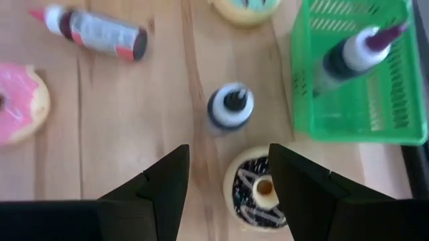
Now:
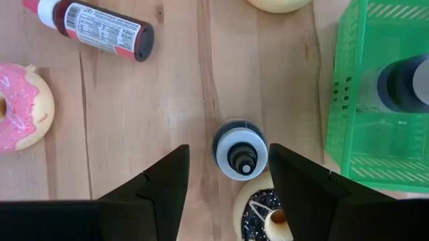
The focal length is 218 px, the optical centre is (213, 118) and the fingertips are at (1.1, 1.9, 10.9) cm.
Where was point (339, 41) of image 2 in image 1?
[293, 45]
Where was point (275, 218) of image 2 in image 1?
[262, 188]
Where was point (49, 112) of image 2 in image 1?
[46, 107]
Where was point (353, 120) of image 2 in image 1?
[311, 99]
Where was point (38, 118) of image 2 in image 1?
[36, 111]
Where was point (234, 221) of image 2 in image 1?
[226, 193]
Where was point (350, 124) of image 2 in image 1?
[309, 103]
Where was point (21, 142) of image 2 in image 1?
[17, 134]
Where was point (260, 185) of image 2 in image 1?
[246, 156]
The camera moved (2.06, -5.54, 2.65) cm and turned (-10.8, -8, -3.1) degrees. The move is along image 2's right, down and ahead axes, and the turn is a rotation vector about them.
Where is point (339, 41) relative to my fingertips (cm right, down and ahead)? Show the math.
In image 1: (293, 45)
Lens distortion: small
With the camera's turn undone = (293, 45) rotated by (10.8, 8, 3.1) degrees = (345, -5)
Parallax in y = -5 − 41 = -46 px
Pixels from centre = -5 − 118 = -123 px
Depth = (focal length × move down − pixels from centre × move ahead) ÷ parallax = (218 × (-5.54) − (-123) × 2.65) ÷ (-46) = (-1207.72 − (-325.95)) ÷ (-46) = -881.77 ÷ (-46) = 19.2 cm
Right of the camera ≈ 11.3 cm
Down from the camera ≈ -6.9 cm
Offset = (right, down, depth) − fingertips = (11.3, -6.9, 19.2) − (1.1, 1.9, 10.9) = (10.2, -8.8, 8.3) cm
Between the fingers? no
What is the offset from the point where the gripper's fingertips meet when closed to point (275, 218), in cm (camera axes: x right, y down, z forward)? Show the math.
In image 1: (262, 188)
Lens distortion: small
With the camera's turn undone = (262, 188) rotated by (10.8, 8, 3.1) degrees = (290, 150)
Parallax in y = 150 − 218 = -68 px
Pixels from centre = 150 − 118 = 32 px
Depth = (focal length × move down − pixels from centre × move ahead) ÷ parallax = (218 × (-5.54) − 32 × 2.65) ÷ (-68) = (-1207.72 − 84.8) ÷ (-68) = -1292.52 ÷ (-68) = 19.0 cm
Right of the camera = (x − centre x) × depth ÷ focal length = (275 − 213) × 19.0 ÷ 218 = 5.4 cm
Down from the camera = (y − centre y) × depth ÷ focal length = (218 − 118) × 19.0 ÷ 218 = 8.7 cm
Offset = (right, down, depth) − fingertips = (5.4, 8.7, 19.0) − (1.1, 1.9, 10.9) = (4.3, 6.8, 8.1) cm
Between the fingers? no
